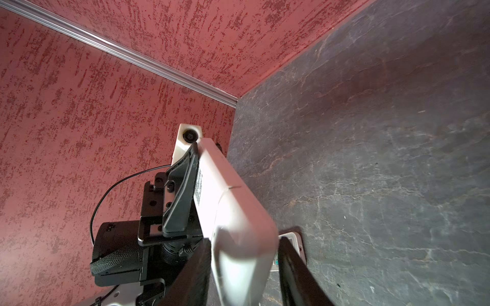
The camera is 27.3 cm above the countertop.
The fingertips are 21.9 cm off the countertop.
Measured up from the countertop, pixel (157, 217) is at 25.1 cm.
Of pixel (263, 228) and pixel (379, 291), pixel (263, 228) is higher.
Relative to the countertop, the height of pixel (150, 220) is 25.7 cm.
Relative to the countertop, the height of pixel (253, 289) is 22.1 cm.
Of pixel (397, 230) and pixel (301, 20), pixel (397, 230) is lower.
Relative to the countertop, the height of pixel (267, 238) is 22.3 cm.
